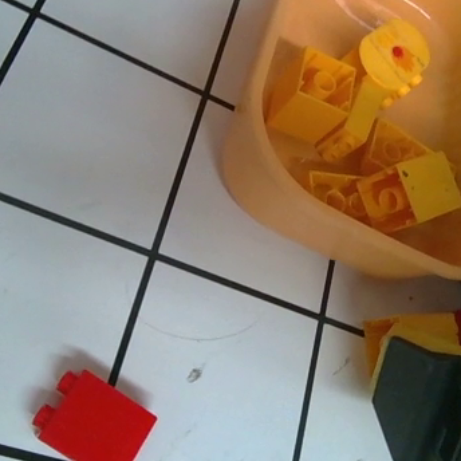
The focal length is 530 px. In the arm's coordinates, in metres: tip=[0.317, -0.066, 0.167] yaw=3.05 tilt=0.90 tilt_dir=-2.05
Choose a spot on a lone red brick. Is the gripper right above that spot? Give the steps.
Lone red brick: pixel (95, 425)
Going straight down, the gripper lands at: (86, 411)
Error right in the picture: about 0.005 m
Error up in the picture: about -0.006 m
Picture right, in the arm's axes = (cos(yaw), sin(yaw)) = (cos(3.05), sin(3.05)) = (-0.996, 0.091)
Picture up, in the arm's axes = (-sin(yaw), cos(yaw)) = (-0.091, -0.996)
Move = error right * picture right + error up * picture up = 0.005 * (-0.996, 0.091) + (-0.006) * (-0.091, -0.996) = (-0.004, 0.006) m
New position = tip + move = (0.317, -0.066) + (-0.004, 0.006) = (0.313, -0.060) m
Length of the move = sqrt((-0.004)^2 + 0.006^2) = 0.007 m
Lined up (within 0.02 m)? 0.007 < 0.02, so yes
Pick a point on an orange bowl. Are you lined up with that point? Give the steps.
Orange bowl: pixel (253, 150)
Going straight down, the gripper lands at: (86, 411)
Error right in the picture: about 0.057 m
Error up in the picture: about 0.111 m
Picture right, in the arm's axes = (cos(yaw), sin(yaw)) = (cos(3.05), sin(3.05)) = (-0.996, 0.091)
Picture up, in the arm's axes = (-sin(yaw), cos(yaw)) = (-0.091, -0.996)
Move = error right * picture right + error up * picture up = 0.057 * (-0.996, 0.091) + 0.111 * (-0.091, -0.996) = (-0.067, -0.105) m
New position = tip + move = (0.317, -0.066) + (-0.067, -0.105) = (0.250, -0.171) m
Length of the move = sqrt((-0.067)^2 + (-0.105)^2) = 0.125 m
Lined up (within 0.02 m)? 0.125 >= 0.02, so no
